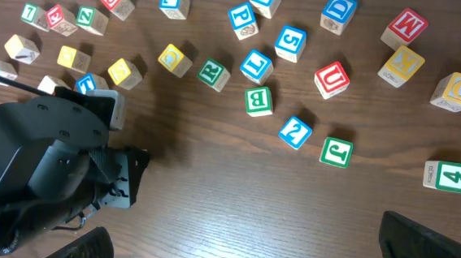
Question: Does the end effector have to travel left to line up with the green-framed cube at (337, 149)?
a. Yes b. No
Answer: b.

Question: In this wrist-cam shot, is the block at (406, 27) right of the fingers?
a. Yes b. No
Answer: a.

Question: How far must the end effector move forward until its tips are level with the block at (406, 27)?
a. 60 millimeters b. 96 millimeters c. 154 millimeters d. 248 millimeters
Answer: d.

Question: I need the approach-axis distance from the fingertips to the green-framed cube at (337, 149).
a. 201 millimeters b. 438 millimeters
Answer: a.

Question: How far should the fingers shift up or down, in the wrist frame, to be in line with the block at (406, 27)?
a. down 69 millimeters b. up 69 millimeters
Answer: b.

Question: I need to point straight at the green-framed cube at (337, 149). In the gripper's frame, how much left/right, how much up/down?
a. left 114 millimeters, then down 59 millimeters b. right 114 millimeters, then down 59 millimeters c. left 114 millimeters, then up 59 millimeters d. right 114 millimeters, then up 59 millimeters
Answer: b.

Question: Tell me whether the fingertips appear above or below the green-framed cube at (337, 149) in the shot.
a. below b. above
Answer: a.

